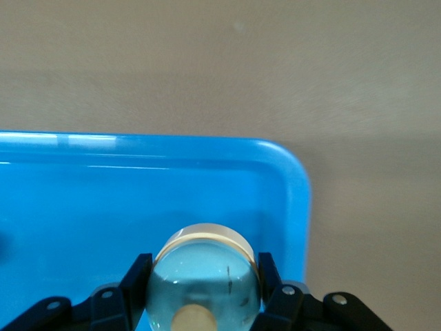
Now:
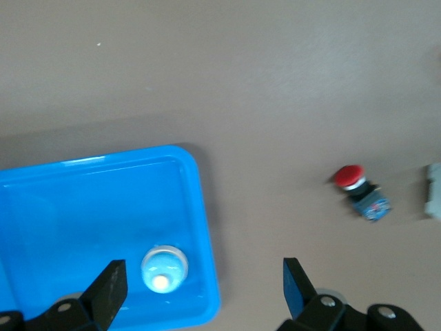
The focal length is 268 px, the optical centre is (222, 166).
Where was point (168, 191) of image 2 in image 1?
[230, 226]
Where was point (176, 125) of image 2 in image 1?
[272, 108]
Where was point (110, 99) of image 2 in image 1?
[161, 36]
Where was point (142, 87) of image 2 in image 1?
[225, 24]
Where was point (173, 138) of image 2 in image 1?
[261, 132]
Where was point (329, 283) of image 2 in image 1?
out of view
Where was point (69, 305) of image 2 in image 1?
on the gripper
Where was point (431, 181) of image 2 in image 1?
out of view
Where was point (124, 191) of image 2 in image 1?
[148, 211]
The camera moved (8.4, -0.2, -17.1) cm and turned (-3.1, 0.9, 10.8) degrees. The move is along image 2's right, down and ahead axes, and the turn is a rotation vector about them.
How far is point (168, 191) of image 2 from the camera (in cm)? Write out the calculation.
In image 1: (230, 226)
Lens distortion: small
Without the rotation = (230, 226) rotated by (3.1, -0.9, -10.8) degrees = (235, 209)
Shift in x = 235 − 168 = 67 px
Pixels from centre = 235 − 222 = 13 px
Depth = (focal length × move right − pixels from centre × move ahead) / shift = (268 × 8.4 − 13 × (-17.1)) / 67 = (2251.2 − (-222.3)) / 67 = 2473.5 / 67 = 36.9 cm
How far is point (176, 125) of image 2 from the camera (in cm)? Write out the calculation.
In image 1: (272, 108)
Lens distortion: small
Without the rotation = (272, 108) rotated by (3.1, -0.9, -10.8) degrees = (255, 85)
Shift in x = 255 − 176 = 79 px
Pixels from centre = 255 − 222 = 33 px
Depth = (focal length × move right − pixels from centre × move ahead) / shift = (268 × 8.4 − 33 × (-17.1)) / 79 = (2251.2 − (-564.3)) / 79 = 2815.5 / 79 = 35.6 cm
